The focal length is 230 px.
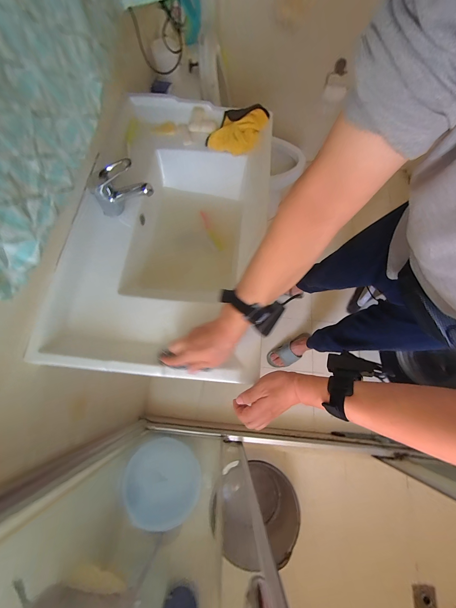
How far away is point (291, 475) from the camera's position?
1164 mm

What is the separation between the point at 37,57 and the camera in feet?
0.75

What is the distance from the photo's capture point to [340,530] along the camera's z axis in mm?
1164

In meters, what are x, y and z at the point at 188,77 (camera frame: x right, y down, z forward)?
(-0.158, -0.912, 0.912)

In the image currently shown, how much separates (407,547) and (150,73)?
2393 mm

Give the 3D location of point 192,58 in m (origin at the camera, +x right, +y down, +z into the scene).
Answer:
(-0.150, -1.042, 0.961)

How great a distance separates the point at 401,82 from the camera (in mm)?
175

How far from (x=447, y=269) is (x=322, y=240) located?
14.5 cm

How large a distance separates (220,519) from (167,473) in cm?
31.1

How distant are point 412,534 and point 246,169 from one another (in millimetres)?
1842

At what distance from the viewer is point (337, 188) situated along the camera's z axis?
0.870ft

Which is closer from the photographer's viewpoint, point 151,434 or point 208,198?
point 208,198

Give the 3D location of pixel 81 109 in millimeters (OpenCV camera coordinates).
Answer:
(-182, -241, 280)

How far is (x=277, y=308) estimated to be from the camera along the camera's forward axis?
0.41 metres

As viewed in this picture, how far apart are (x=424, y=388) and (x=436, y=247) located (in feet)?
0.57

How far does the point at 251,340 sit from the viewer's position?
48.1 centimetres

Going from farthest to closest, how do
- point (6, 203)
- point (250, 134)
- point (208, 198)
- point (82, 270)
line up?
point (208, 198)
point (250, 134)
point (82, 270)
point (6, 203)

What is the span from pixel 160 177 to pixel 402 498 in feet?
6.09

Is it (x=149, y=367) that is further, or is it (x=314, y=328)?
(x=314, y=328)

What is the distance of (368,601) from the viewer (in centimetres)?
108.1

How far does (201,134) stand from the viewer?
0.69 m

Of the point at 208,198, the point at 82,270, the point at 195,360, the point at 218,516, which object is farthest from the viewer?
the point at 218,516

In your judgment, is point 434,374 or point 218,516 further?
point 218,516
